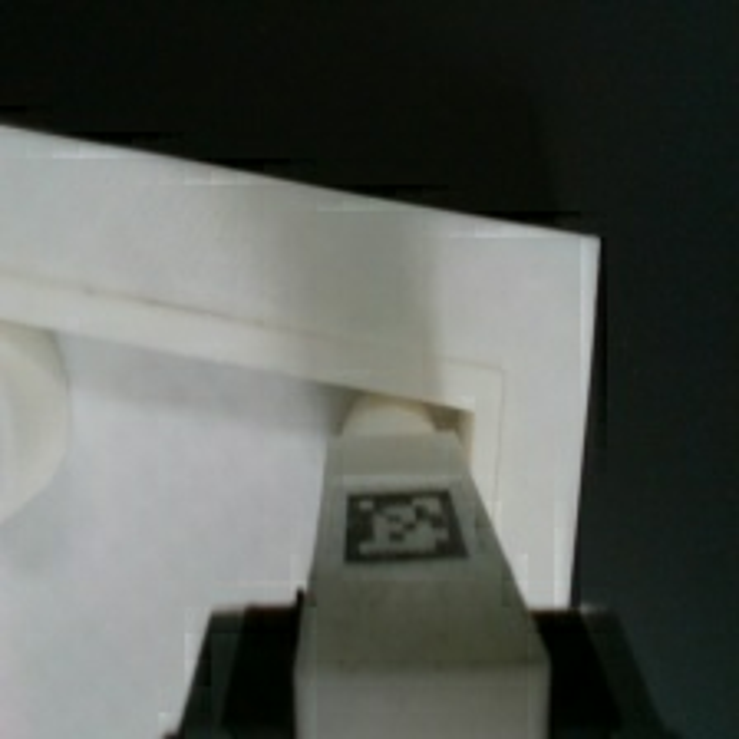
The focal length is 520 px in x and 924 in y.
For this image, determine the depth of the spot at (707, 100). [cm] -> Depth: 14.7 centimeters.
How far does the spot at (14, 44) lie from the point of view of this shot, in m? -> About 0.150 meters.
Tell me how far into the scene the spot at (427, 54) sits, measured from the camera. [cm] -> Roughly 14.8 centimeters.
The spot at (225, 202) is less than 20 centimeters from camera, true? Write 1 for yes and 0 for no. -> 1
